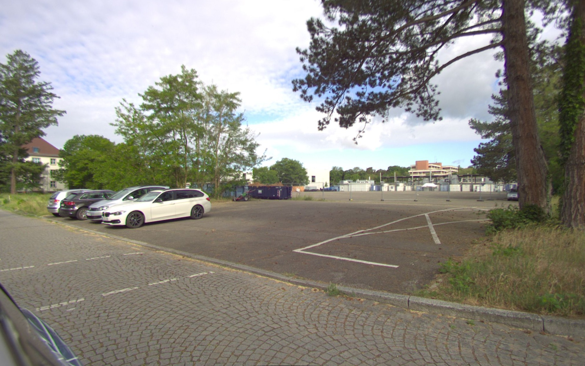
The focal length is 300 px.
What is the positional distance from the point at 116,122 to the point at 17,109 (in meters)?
64.3

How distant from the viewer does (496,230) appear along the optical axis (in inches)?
327

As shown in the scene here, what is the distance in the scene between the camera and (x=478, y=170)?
45112mm

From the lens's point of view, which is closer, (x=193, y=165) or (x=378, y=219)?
(x=378, y=219)

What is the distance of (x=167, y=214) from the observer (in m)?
12.8

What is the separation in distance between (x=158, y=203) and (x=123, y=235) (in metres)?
2.34

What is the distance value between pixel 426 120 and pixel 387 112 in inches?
201

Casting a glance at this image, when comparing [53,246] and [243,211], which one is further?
[243,211]

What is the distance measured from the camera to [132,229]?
1169 centimetres

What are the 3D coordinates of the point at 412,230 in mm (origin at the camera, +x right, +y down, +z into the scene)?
(3952, 1495, 9689)

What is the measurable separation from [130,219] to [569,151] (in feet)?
45.1

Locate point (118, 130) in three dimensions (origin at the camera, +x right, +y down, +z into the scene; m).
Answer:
(-11.86, -3.53, 21.35)

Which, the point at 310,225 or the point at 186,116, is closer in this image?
the point at 310,225

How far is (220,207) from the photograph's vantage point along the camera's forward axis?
20862mm

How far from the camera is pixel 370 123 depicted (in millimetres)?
12820

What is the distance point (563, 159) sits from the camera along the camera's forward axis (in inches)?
309

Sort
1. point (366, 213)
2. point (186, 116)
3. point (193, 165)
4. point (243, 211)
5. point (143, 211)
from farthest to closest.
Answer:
1. point (193, 165)
2. point (186, 116)
3. point (243, 211)
4. point (366, 213)
5. point (143, 211)

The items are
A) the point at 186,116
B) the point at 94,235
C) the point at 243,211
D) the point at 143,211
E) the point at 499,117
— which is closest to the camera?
the point at 94,235

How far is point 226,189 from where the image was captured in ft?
88.7

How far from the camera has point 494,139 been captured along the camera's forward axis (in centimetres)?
3722

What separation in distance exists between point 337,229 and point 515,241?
4.85 metres

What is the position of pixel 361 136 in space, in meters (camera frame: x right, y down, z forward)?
(3.06, -1.81, 12.60)

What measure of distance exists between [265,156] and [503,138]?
3018 centimetres
